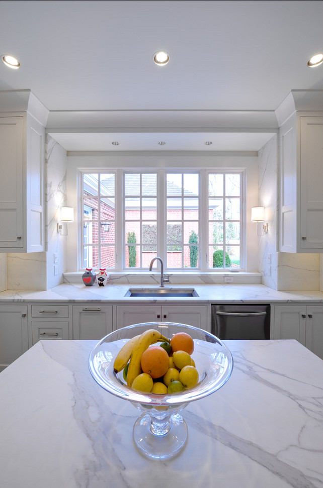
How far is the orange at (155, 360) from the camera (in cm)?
57.5
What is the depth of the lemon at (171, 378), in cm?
57.7
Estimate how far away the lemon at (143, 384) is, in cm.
55.9
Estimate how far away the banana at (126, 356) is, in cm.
65.8
